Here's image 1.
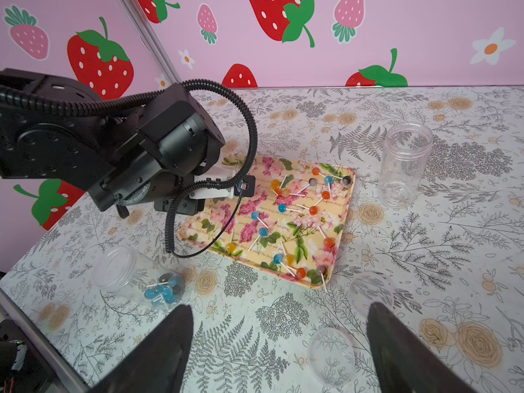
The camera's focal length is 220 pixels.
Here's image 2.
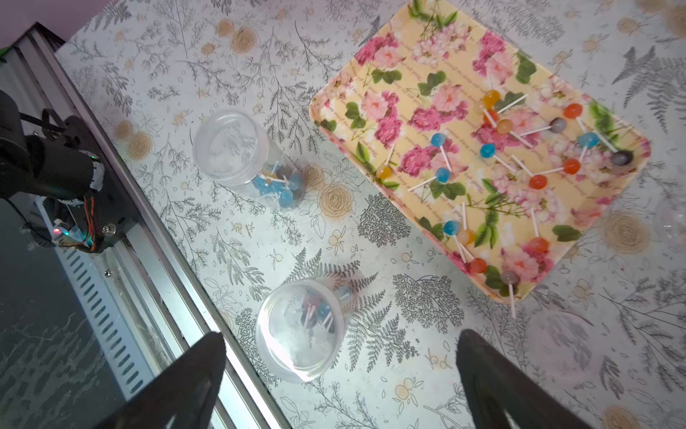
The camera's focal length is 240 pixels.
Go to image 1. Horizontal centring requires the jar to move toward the left.
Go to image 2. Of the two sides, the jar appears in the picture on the left.
